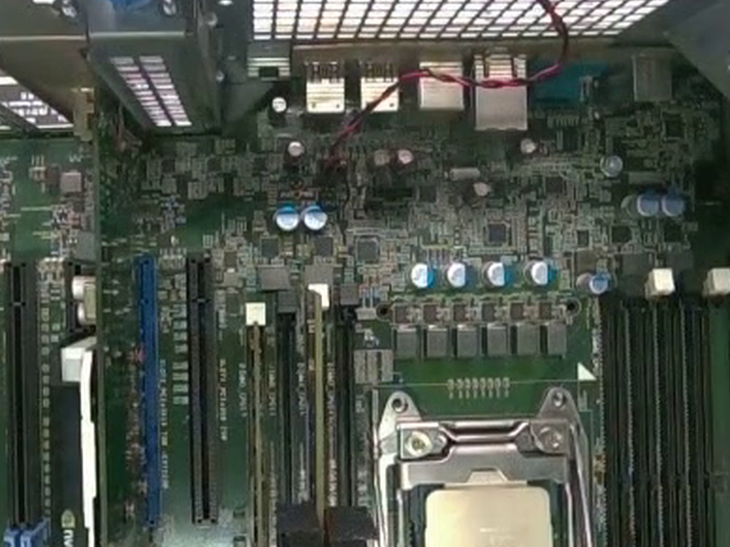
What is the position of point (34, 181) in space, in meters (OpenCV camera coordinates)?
(-0.114, -0.032, 0.245)

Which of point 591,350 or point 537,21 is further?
point 591,350

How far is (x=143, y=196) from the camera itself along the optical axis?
0.252 metres

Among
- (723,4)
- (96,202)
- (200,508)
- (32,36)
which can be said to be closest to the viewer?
(32,36)

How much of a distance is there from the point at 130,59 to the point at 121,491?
11.6 centimetres

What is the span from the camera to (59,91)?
0.589ft

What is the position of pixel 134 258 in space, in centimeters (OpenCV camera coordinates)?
(-7.0, -0.5, 22.2)

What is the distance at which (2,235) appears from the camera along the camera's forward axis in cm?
24.4

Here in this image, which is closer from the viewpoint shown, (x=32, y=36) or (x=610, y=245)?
(x=32, y=36)

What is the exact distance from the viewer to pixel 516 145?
26.6cm

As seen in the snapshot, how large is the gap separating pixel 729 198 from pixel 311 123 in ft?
0.492

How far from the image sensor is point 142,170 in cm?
25.1

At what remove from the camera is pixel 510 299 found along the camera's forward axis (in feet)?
0.883

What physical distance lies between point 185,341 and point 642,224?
6.55 inches

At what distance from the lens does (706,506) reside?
0.277 meters

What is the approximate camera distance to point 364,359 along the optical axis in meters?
0.262

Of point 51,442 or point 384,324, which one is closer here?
point 51,442

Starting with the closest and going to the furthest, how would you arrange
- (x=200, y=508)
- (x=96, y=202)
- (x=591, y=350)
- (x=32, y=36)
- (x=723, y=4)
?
(x=32, y=36) < (x=96, y=202) < (x=723, y=4) < (x=200, y=508) < (x=591, y=350)

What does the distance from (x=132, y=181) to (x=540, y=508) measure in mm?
174

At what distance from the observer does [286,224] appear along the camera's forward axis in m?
0.250

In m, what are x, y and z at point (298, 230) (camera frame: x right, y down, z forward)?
(-0.023, -0.015, 0.258)

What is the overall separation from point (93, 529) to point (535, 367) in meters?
0.158

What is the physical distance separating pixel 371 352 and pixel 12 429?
0.411ft
